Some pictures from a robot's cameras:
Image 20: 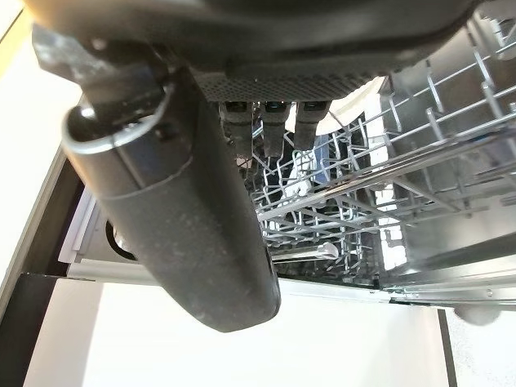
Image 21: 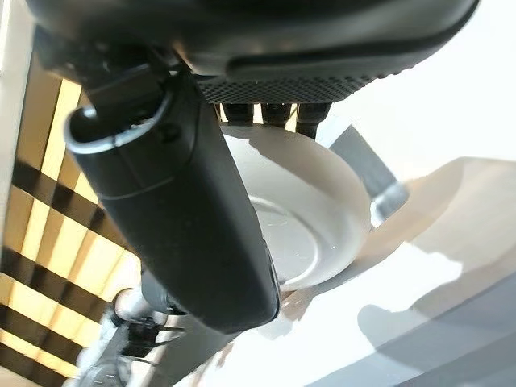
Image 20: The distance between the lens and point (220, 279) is 0.06 metres.
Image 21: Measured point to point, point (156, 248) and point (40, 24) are 0.05 metres apart.
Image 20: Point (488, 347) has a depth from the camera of 0.64 metres.
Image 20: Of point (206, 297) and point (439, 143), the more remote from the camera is point (439, 143).
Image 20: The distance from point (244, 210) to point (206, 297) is 0.03 metres.
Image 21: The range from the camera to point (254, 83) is 0.06 metres.
